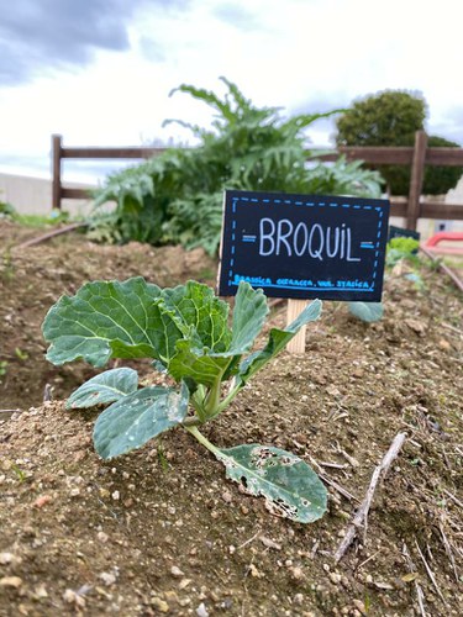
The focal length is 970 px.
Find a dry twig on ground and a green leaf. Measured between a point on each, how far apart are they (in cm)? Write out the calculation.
Dry twig on ground: at (369, 496), depth ≈ 74.2 cm
Green leaf: at (110, 323), depth ≈ 73.2 cm
Offset across the image ≈ 23.7 cm
Depth offset = 74.2 - 73.2 = 1.0 cm
Distance = sqrt(offset across the image^2 + depth offset^2) = sqrt(23.7^2 + 1.0^2) = 23.7 cm
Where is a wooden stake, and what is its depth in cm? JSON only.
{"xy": [290, 317], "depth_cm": 97.1}
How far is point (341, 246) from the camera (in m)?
0.96
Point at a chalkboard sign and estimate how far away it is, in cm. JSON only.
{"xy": [304, 246], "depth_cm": 95.7}
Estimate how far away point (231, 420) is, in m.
0.78
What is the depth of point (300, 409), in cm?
82.0
